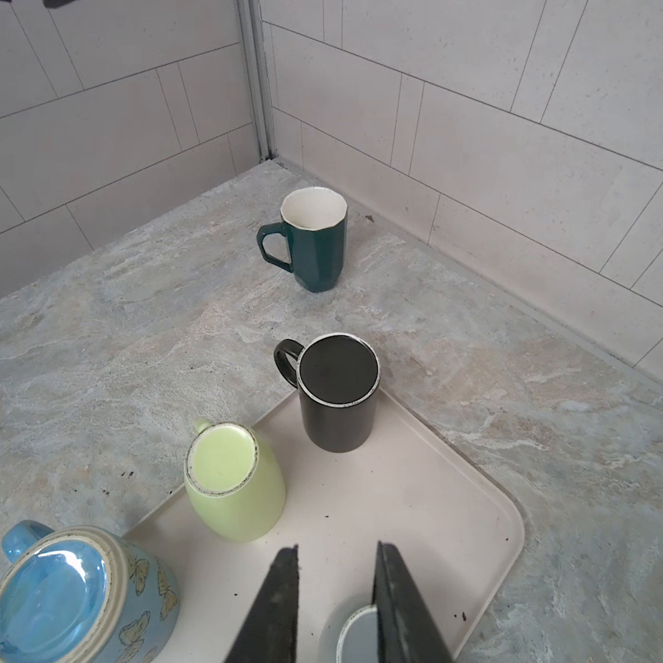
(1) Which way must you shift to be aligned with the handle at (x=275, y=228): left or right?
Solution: left
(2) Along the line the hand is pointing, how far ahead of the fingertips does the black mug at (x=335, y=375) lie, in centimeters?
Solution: 24.3 cm
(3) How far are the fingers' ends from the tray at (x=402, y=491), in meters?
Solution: 0.310 m
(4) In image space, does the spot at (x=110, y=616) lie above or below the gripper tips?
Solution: below
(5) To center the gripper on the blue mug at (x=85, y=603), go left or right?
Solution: left
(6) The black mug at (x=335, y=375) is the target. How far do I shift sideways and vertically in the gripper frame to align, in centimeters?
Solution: right by 0.2 cm and down by 8.8 cm
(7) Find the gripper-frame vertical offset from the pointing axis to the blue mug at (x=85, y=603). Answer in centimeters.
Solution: down by 15.0 cm
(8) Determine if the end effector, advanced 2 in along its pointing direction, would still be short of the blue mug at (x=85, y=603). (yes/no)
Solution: yes
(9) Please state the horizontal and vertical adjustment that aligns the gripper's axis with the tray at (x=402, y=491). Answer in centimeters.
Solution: right by 7.1 cm and down by 20.4 cm
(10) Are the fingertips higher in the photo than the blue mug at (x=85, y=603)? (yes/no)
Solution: yes
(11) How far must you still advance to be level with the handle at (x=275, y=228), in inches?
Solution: 16.7 in
